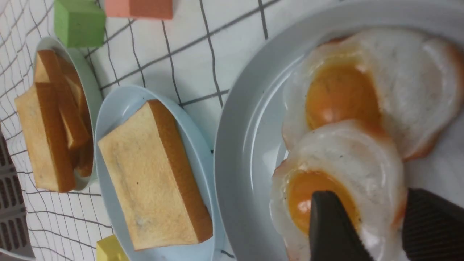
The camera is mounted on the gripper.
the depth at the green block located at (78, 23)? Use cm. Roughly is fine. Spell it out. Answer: thirty-one centimetres
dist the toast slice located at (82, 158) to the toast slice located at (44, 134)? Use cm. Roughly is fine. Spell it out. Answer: five centimetres
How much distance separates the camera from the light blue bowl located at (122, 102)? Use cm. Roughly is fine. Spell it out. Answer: thirty-one centimetres
